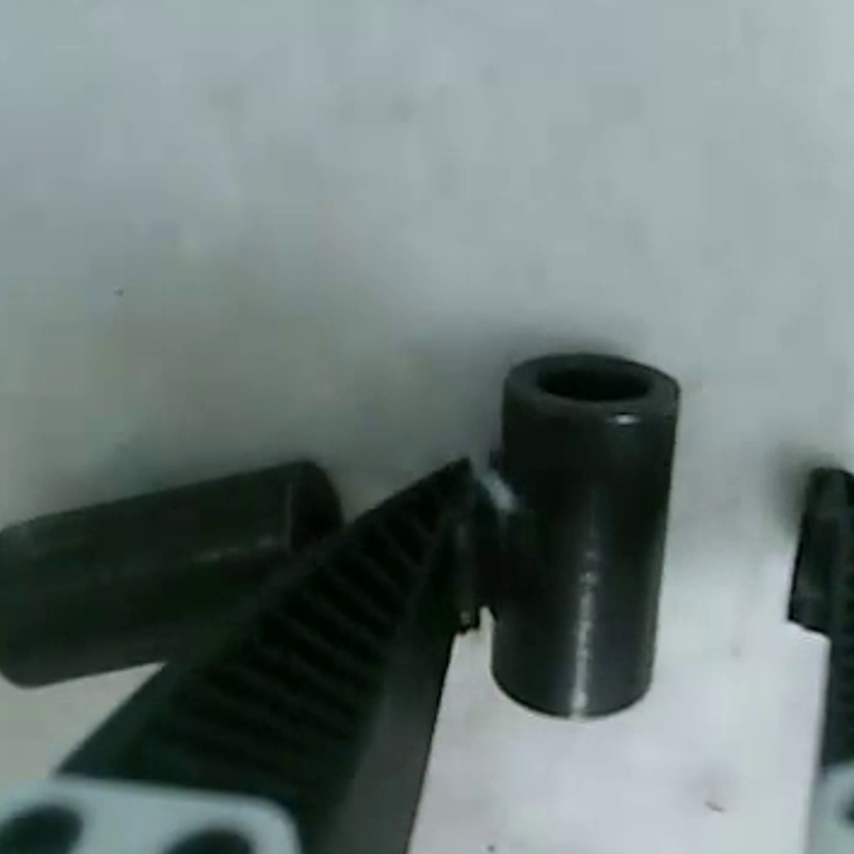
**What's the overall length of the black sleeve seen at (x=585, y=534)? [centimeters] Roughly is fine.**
4 cm.

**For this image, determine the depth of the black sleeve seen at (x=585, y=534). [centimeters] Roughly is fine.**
12 cm.

